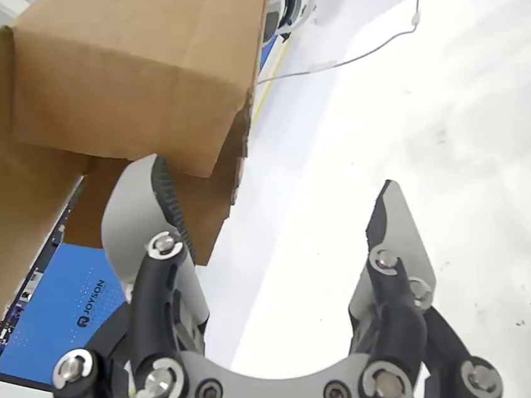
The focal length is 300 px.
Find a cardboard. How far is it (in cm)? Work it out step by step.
Location: (137, 54)
Opposite edges: (15, 25), (255, 73)
Size in pixels = sqrt((255 - 15)^2 + (73 - 25)^2) = 245 px
Physical size ≈ 8.7 cm
Depth = focal length * physical size / size in pixels = 300 * 8.7 / 245 = 10.7 cm
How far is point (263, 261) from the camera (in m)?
1.95
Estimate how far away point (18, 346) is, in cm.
224.6
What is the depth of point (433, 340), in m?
0.08
